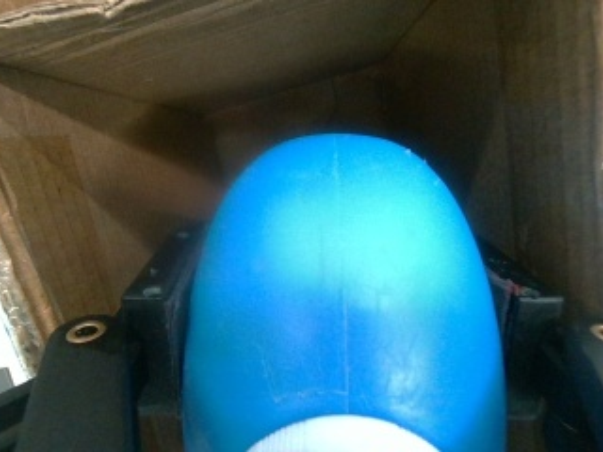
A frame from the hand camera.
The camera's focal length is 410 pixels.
**Question:** Estimate the camera's range to point (488,366). I need it in meters.
**Answer:** 0.069 m

**Question:** Estimate the camera's range to point (176,398). I need it in meters.
**Answer:** 0.072 m

**Question:** Estimate the camera's range to point (304,338). I need it in meters.
**Answer:** 0.064 m

**Question:** Estimate the camera's range to point (336,260). I need it in meters.
**Answer:** 0.068 m

**Question:** Estimate the camera's range to point (249,319). I need it in meters.
**Answer:** 0.067 m

**Question:** Estimate the camera's range to point (63,330). I need it in meters.
**Answer:** 0.066 m

**Question:** camera to point (321,321) distance pls
I need it in meters.
**Answer:** 0.065 m

**Question:** How far would I have to move to get from point (249,319) to point (488,366) in a straight line? I need it in meters.
**Answer:** 0.040 m

